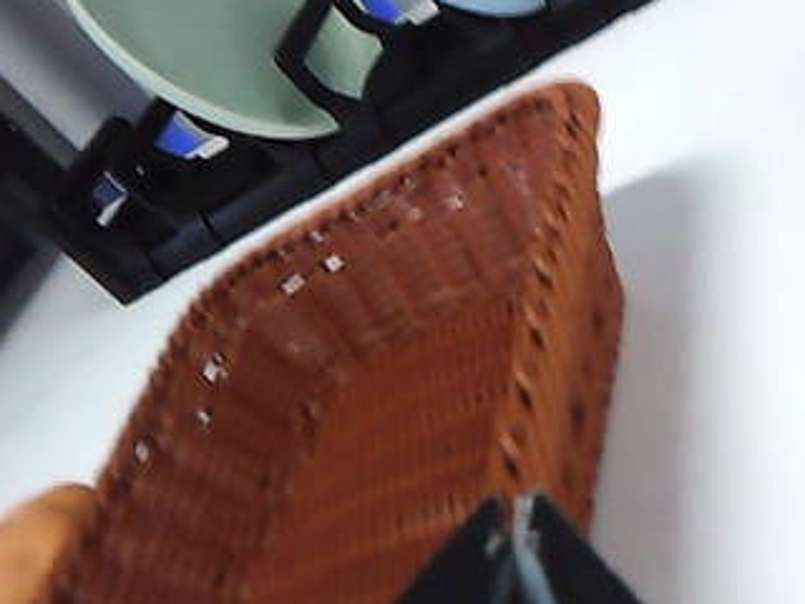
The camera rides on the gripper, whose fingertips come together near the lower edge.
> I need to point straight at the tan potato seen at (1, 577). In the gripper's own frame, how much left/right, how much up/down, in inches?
6.6 inches to the left, 5.6 inches down
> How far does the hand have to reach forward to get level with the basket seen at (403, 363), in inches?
11.4 inches
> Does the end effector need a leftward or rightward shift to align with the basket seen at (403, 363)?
Left
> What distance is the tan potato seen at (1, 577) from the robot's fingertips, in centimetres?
30.2 centimetres
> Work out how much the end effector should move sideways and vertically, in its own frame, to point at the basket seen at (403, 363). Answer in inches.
1.7 inches to the left, 4.0 inches down
